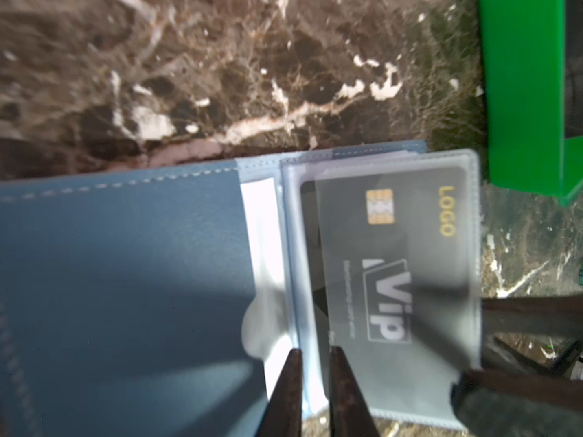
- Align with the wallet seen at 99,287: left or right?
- Left
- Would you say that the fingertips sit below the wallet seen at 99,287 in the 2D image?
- Yes
